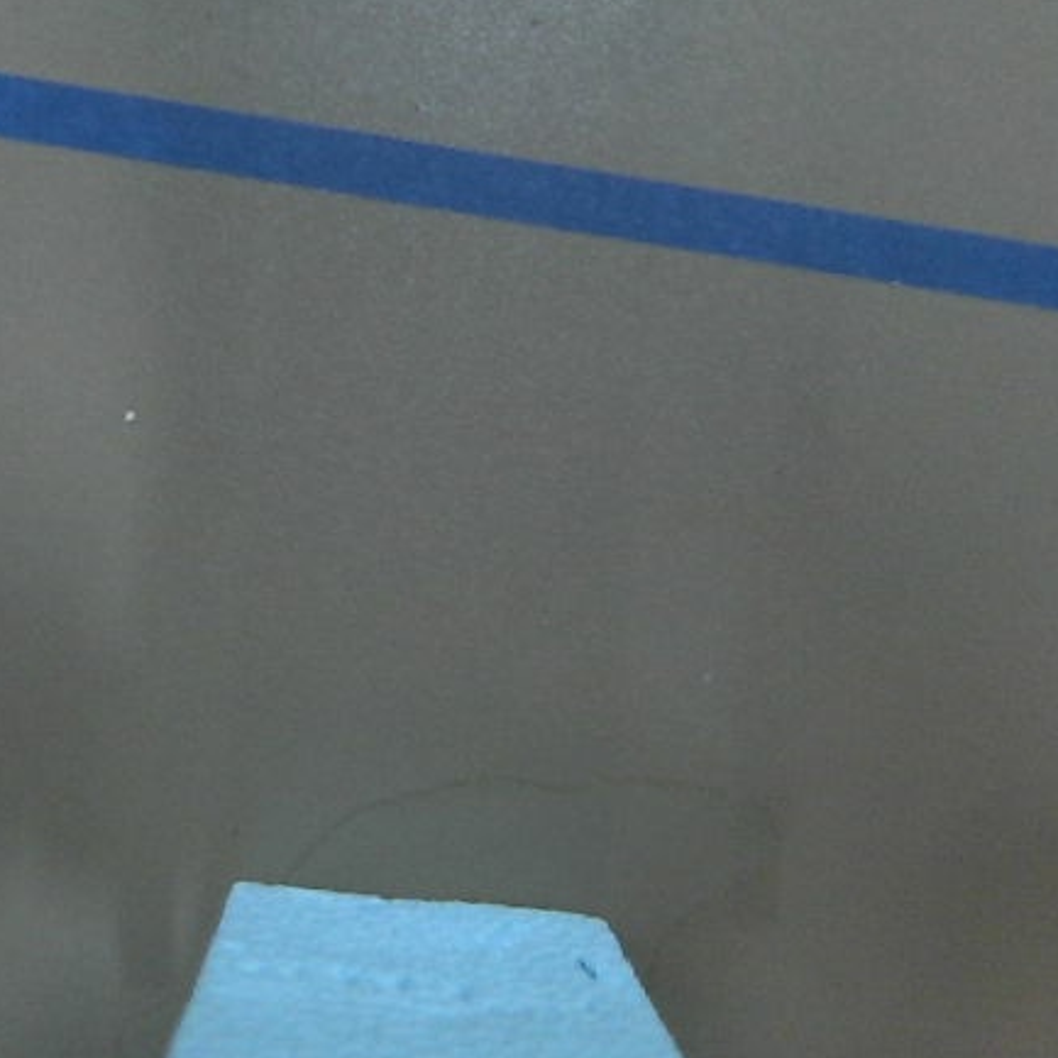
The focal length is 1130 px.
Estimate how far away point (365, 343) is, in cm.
17.9
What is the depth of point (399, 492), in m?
0.179
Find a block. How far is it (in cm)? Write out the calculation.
Location: (318, 983)
Opposite edges: (199, 981), (636, 981)
Apparent size = 636 - 199 = 437 px
Real size ≈ 5.9 cm
Distance = focal length * real size / apparent size = 1130 * 5.9 / 437 = 15.3 cm
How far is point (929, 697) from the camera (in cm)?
18.0
